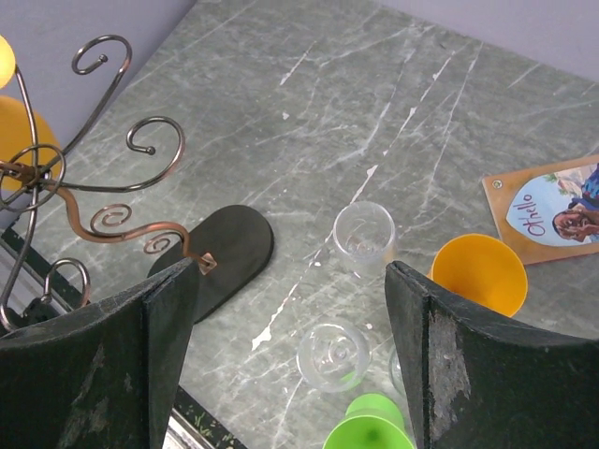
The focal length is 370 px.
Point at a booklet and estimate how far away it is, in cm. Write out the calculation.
Position in the image: (544, 206)
Edges: (540, 167), (558, 258)
Size in the image = √((558 - 540)² + (258 - 167)²) = 93 px
Physical size ≈ 12.8 cm
Depth = focal length × physical size / size in the image = 370 × 12.8 / 93 = 50.9 cm
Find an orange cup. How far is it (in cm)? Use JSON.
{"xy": [477, 267], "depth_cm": 37.8}
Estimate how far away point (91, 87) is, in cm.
68.9
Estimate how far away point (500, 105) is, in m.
0.55
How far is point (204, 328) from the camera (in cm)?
53.8
